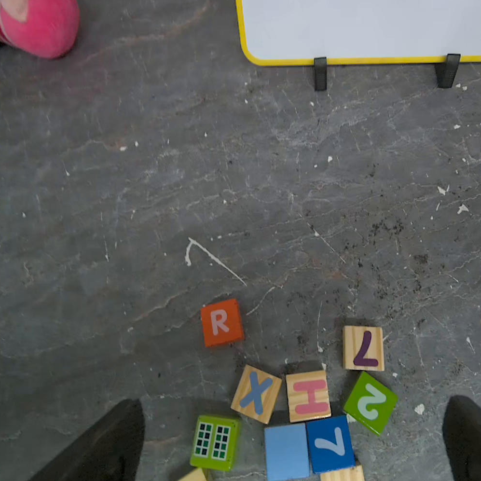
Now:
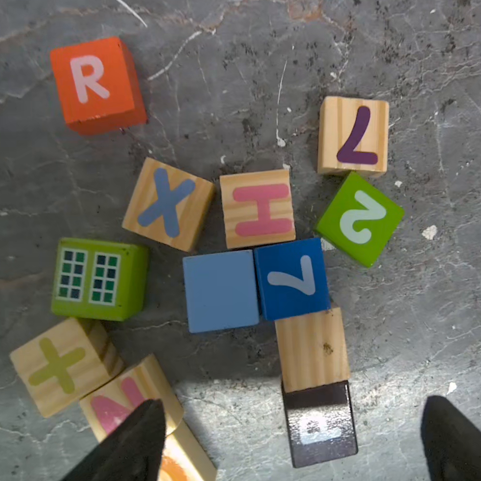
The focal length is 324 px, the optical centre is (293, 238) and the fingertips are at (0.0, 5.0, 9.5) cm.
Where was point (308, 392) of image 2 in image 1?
out of view
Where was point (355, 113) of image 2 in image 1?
[362, 335]
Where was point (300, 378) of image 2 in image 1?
out of view
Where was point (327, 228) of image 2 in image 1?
[350, 408]
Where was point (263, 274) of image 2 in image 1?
[312, 440]
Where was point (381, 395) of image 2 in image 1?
out of view
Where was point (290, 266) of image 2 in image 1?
[328, 435]
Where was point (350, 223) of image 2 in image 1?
[364, 405]
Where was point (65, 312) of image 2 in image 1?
[198, 464]
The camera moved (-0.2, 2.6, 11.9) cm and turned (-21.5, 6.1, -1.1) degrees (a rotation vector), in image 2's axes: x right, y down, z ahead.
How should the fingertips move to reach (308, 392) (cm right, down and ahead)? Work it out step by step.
Same point in image 1: out of view, so can't triangulate
Depth by eye ≈ 13.8 cm
Right of the camera ≈ 0.6 cm
Down from the camera ≈ 6.2 cm
Offset = (right, down, depth) − fingertips = (0.6, 6.2, 13.8) − (0.0, 5.0, 9.5) = (0.6, 1.2, 4.3) cm
Between the fingers? no
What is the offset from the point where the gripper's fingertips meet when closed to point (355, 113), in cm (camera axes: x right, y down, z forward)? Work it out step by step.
Same point in image 1: (362, 335)
Lens distortion: small, but non-square pixels can throw off triangulation
Depth by eye ≈ 14.3 cm
Right of the camera ≈ 2.7 cm
Down from the camera ≈ -5.2 cm
Offset = (right, down, depth) − fingertips = (2.7, -5.2, 14.3) − (0.0, 5.0, 9.5) = (2.7, -10.2, 4.8) cm
Between the fingers? no
